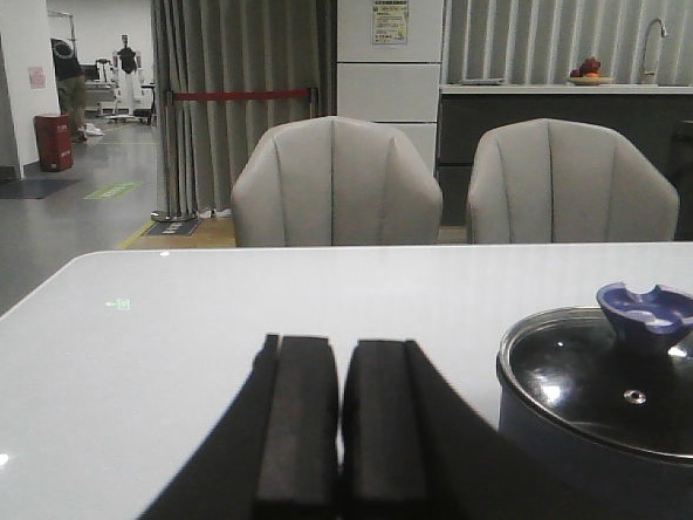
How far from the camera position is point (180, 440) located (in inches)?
17.41

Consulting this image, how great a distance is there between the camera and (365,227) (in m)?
1.30

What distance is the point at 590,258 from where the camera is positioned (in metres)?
0.87

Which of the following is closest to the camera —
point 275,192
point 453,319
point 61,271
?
point 453,319

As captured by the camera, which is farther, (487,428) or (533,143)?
(533,143)

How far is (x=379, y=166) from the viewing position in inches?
50.63

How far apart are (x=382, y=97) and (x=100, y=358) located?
95.04 inches

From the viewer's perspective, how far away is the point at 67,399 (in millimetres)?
493

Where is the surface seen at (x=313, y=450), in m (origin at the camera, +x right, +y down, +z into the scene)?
(-0.005, 0.026, 0.080)

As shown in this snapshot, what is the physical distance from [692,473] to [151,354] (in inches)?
18.06

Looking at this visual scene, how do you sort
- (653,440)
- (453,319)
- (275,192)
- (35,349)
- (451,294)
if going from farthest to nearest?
(275,192)
(451,294)
(453,319)
(35,349)
(653,440)

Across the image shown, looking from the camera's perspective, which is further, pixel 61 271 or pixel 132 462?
pixel 61 271

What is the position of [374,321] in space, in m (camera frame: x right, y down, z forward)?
(0.031, 0.069, 0.649)

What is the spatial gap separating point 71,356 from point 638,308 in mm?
489

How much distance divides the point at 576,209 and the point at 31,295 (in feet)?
3.62

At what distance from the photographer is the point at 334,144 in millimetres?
1315

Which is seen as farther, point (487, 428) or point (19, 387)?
point (19, 387)

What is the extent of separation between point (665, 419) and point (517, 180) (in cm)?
104.3

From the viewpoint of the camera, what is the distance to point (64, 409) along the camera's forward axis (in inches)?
18.92

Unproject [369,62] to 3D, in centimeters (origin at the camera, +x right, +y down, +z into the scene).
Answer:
(11.0, -95.0, 274.2)

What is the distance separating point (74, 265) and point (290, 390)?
2.647 feet

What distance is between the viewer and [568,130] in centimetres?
133.5

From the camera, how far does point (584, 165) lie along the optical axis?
51.33 inches
